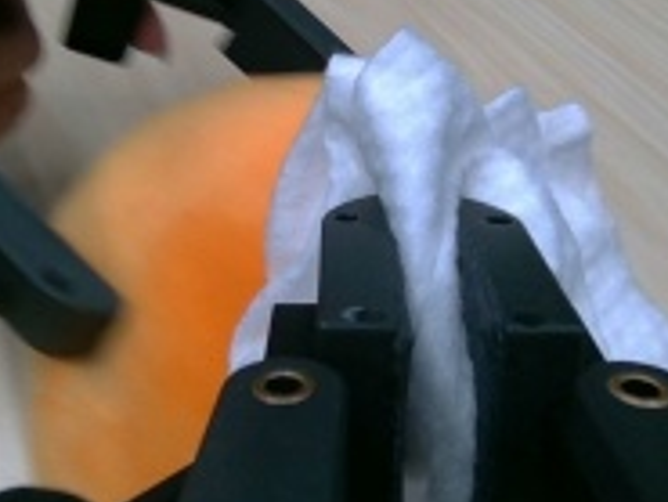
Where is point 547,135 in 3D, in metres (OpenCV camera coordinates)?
(0.040, -0.022, 0.147)

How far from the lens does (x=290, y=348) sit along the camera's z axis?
0.082 metres

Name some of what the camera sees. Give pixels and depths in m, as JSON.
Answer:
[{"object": "crumpled white wipe", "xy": [438, 131], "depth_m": 0.108}]

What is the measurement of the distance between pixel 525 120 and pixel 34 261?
0.088 metres

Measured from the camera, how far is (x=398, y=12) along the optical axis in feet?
1.097

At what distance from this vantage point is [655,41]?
32.7cm

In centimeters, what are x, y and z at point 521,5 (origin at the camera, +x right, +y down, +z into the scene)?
(8.3, -10.9, 34.1)

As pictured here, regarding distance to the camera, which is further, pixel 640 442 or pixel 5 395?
pixel 5 395

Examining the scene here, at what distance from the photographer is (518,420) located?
0.075 meters

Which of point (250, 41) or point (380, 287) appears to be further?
point (250, 41)

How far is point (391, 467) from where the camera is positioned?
2.96 inches

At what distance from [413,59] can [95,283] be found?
5.8 cm

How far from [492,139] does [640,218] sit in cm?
15.1

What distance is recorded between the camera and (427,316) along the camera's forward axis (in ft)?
0.294

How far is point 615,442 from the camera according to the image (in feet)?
0.202

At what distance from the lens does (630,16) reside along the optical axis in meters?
0.338

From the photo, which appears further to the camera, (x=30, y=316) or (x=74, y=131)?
(x=74, y=131)

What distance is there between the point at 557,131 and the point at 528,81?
166mm
